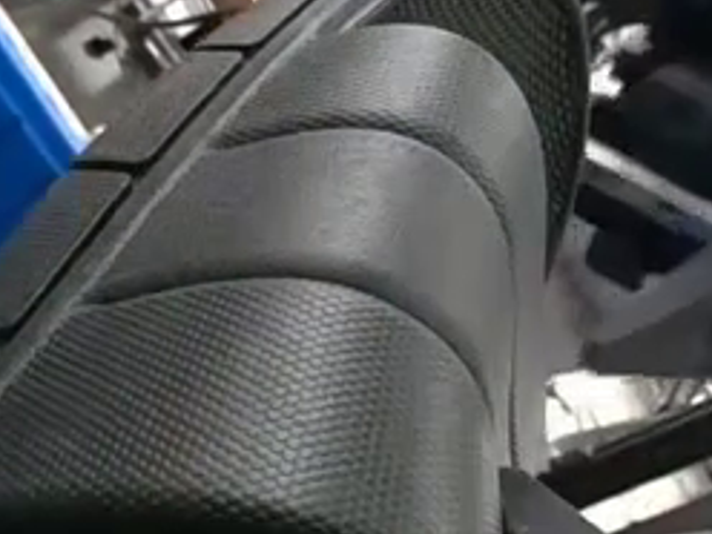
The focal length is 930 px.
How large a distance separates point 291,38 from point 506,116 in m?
0.036

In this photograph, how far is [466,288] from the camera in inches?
4.29

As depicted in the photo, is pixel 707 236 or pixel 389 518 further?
pixel 707 236

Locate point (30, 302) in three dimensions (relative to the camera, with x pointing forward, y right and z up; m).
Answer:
(0.103, -0.035, -0.004)

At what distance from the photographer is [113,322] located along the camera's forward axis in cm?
9.6

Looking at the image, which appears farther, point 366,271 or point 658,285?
point 658,285

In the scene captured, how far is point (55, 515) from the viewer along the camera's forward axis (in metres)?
0.079

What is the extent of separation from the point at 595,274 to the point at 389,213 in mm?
194

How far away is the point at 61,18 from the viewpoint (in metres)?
2.566

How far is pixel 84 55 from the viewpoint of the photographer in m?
2.575

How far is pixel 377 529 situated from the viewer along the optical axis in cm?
7.6

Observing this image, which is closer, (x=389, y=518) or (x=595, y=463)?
(x=389, y=518)

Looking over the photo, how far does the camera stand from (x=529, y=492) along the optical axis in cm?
9.5

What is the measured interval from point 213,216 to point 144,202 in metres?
0.011

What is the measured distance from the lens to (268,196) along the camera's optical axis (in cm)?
10.9

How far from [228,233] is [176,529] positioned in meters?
0.037

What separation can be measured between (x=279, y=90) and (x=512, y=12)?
6.6 centimetres

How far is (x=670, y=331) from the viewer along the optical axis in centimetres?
27.4

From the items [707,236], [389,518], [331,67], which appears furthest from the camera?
[707,236]

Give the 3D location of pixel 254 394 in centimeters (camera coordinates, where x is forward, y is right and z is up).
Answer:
(8.4, -0.9, -1.2)

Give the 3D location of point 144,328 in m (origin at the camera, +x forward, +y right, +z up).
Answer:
(0.094, -0.021, -0.006)

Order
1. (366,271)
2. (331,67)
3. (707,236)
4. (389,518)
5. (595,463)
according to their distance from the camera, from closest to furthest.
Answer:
(389,518)
(366,271)
(331,67)
(707,236)
(595,463)
